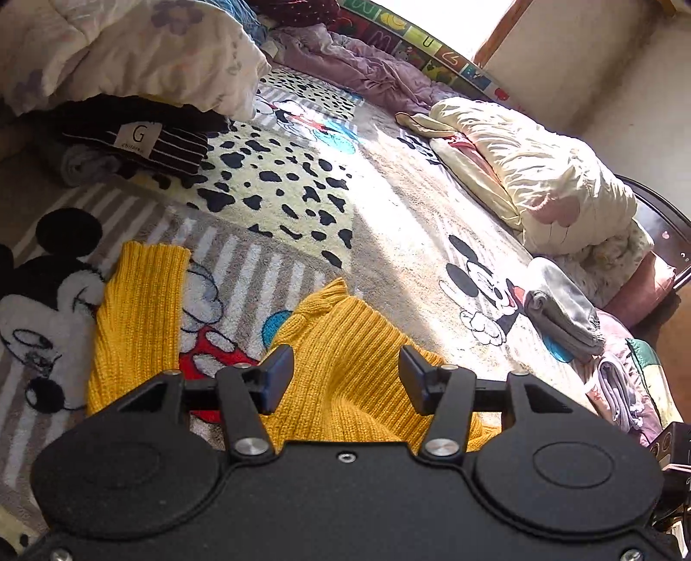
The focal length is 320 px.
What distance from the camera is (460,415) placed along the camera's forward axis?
0.069m

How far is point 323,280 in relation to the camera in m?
0.324

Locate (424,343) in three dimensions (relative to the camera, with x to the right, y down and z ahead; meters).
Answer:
(0.084, 0.071, 0.340)

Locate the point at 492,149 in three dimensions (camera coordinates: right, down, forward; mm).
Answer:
(451, -398, 870)

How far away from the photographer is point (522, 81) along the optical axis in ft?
4.289

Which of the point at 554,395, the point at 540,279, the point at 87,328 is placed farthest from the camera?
the point at 540,279

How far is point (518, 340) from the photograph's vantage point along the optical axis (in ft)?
1.478

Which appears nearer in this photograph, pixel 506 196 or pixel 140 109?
pixel 140 109

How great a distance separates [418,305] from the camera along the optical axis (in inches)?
15.01

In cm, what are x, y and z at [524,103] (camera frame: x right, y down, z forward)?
(98.2, -96.9, 139.7)

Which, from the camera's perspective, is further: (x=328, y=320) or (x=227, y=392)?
(x=328, y=320)

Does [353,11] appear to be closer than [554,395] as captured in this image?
No

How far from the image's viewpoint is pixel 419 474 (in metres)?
0.053

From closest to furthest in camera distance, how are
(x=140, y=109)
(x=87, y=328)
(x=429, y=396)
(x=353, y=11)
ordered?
(x=429, y=396)
(x=87, y=328)
(x=140, y=109)
(x=353, y=11)

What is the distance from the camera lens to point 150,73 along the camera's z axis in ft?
0.674

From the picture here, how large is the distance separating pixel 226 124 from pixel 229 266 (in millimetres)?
201

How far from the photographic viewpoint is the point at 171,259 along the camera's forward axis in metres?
0.229

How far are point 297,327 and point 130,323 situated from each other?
124 millimetres

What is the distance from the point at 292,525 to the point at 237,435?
0.026m

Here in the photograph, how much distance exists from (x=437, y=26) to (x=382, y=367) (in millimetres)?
1692

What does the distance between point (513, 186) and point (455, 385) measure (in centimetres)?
89.7

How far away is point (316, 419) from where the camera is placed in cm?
18.9

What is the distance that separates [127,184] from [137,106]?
0.083 meters
